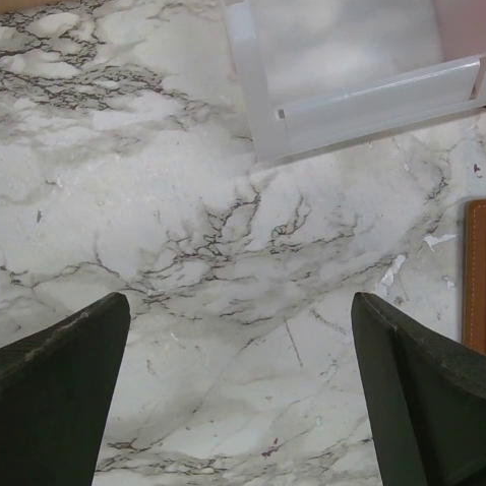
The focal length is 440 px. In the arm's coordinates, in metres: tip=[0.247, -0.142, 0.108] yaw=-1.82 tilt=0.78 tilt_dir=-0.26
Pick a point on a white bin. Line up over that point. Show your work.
White bin: at (356, 66)
Going straight down, the gripper lands at: (245, 264)
Error right in the image ≈ 0.059 m
Error up in the image ≈ 0.106 m
Image right, in the arm's axes = (cos(yaw), sin(yaw)) = (cos(-1.82), sin(-1.82)) = (-0.247, -0.969)
Image up, in the arm's axes = (-sin(yaw), cos(yaw)) = (0.969, -0.247)
Move = error right · image right + error up · image up = 0.059 · (-0.247, -0.969) + 0.106 · (0.969, -0.247) = (0.088, -0.083) m
Goal = tip + move = (0.247, -0.142) + (0.088, -0.083) = (0.335, -0.225) m
Distance to move = √(0.088² + (-0.083)²) = 0.121 m
Lined up before moving (within 0.02 m)? 0.121 ≥ 0.02, so no
